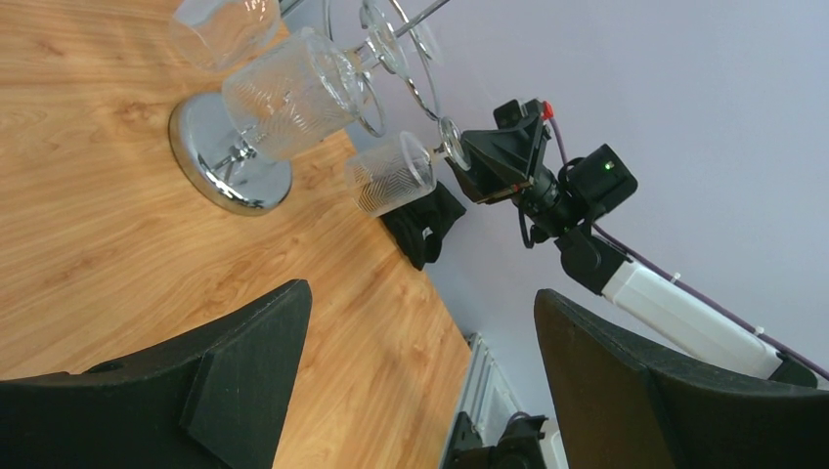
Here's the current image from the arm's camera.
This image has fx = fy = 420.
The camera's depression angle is 25°.
